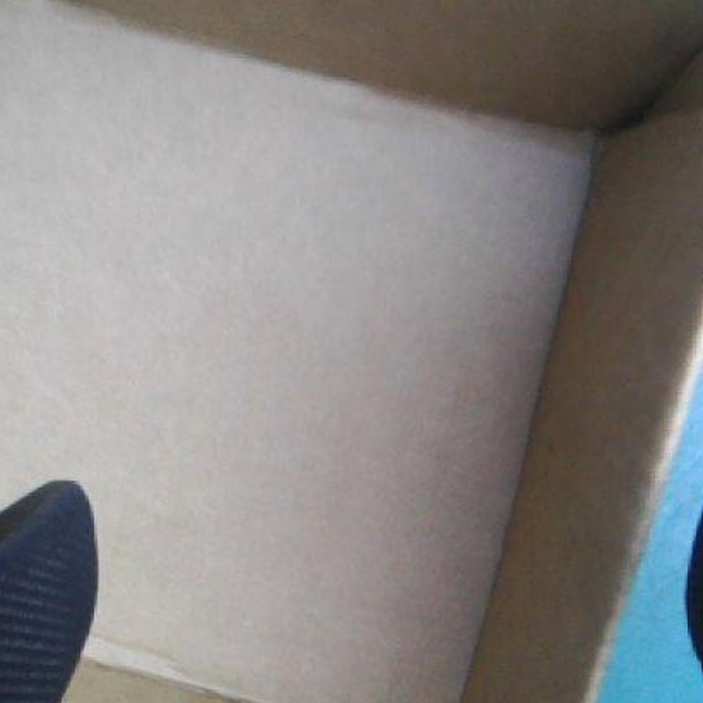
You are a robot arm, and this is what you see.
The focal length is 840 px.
Q: The box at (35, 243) within 300 mm of the fingers' ends? (yes/no)
A: Yes.
